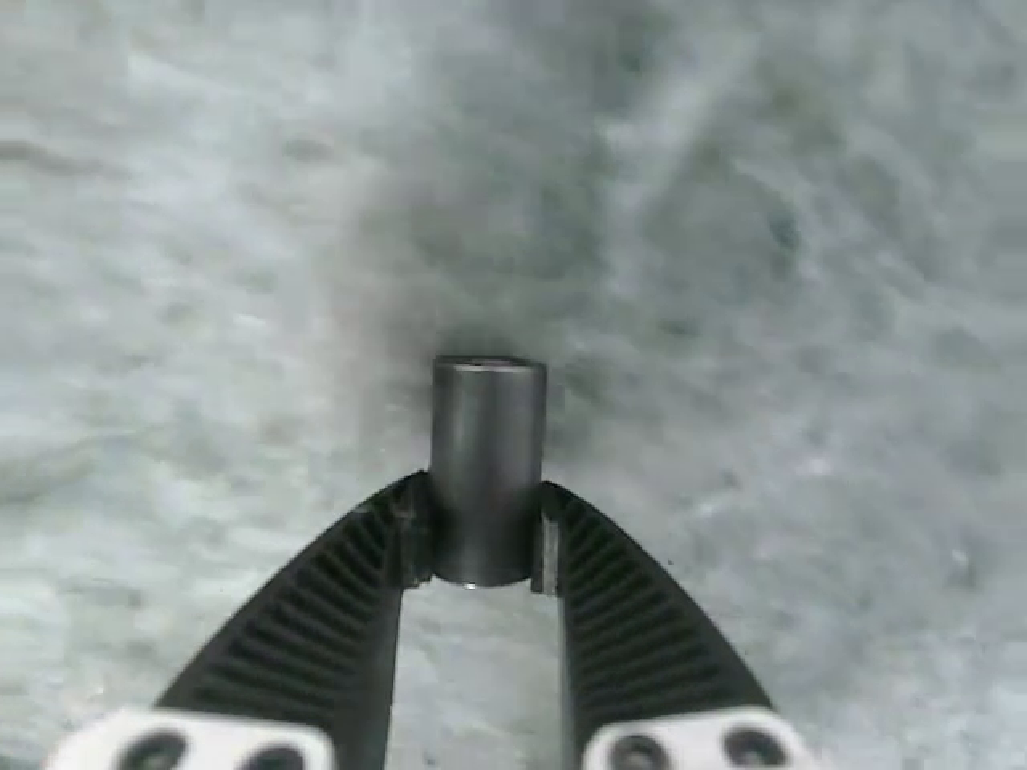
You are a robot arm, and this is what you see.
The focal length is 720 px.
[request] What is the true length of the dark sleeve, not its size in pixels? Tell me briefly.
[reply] Lengthwise, the dark sleeve comes in at around 0.036 m.
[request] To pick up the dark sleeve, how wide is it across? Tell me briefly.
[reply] To fit around the dark sleeve, the fingers should spread 0.018 m.
